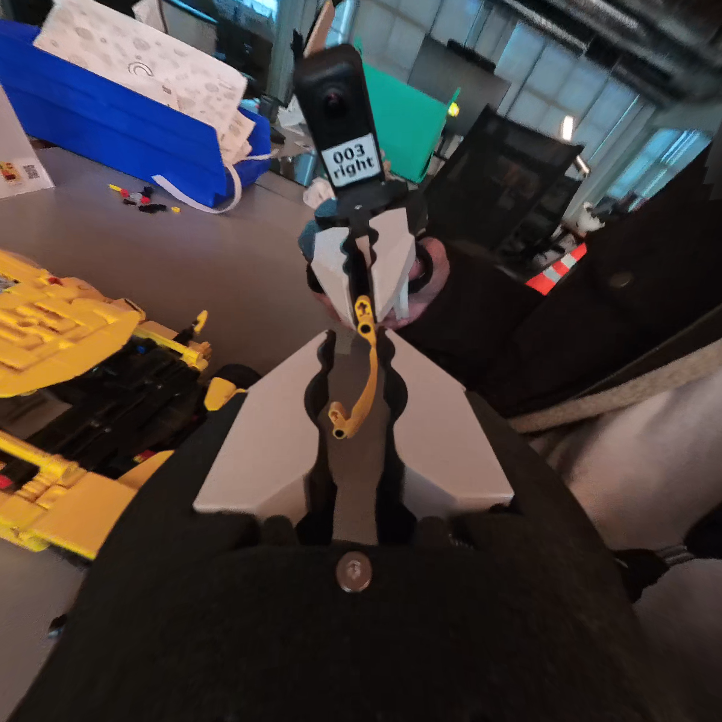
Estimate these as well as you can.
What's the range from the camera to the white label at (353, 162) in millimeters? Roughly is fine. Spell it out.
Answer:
two hundred twenty-seven millimetres
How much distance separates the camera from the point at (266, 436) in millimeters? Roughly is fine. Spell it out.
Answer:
seventy-nine millimetres
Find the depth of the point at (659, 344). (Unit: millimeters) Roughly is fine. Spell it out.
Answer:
two hundred twenty-six millimetres
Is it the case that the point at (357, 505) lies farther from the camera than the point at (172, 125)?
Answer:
no
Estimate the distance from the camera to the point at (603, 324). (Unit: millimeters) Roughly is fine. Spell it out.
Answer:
two hundred fifty-six millimetres
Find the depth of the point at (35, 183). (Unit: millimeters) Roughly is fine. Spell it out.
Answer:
three hundred twenty-three millimetres
